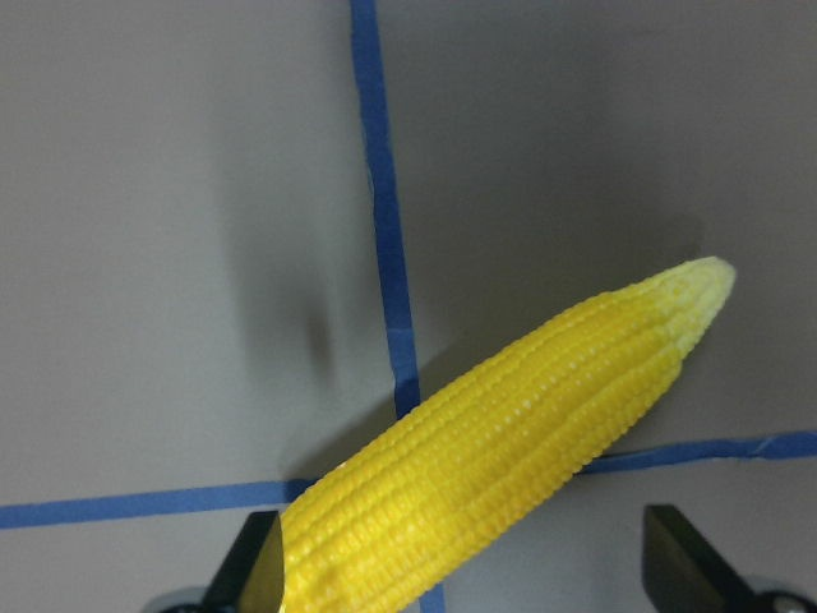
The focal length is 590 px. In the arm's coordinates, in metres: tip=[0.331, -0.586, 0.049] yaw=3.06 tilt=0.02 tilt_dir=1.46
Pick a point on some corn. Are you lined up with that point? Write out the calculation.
Corn: at (447, 479)
Spot straight below the gripper: (452, 485)
Gap right in the image ≈ -0.002 m
Gap up in the image ≈ 0.001 m
Image right, in the arm's axes = (cos(yaw), sin(yaw)) = (cos(3.06), sin(3.06)) = (-0.997, 0.082)
Image up, in the arm's axes = (-sin(yaw), cos(yaw)) = (-0.082, -0.997)
Move = gap right × image right + gap up × image up = -0.002 × (-0.997, 0.082) + 0.001 × (-0.082, -0.997) = (0.002, -0.001) m
Target = tip + move = (0.331, -0.586) + (0.002, -0.001) = (0.333, -0.587) m
Distance to move = √(0.002² + (-0.001)²) = 0.002 m
Lined up (within 0.02 m)? 0.002 < 0.02, so yes
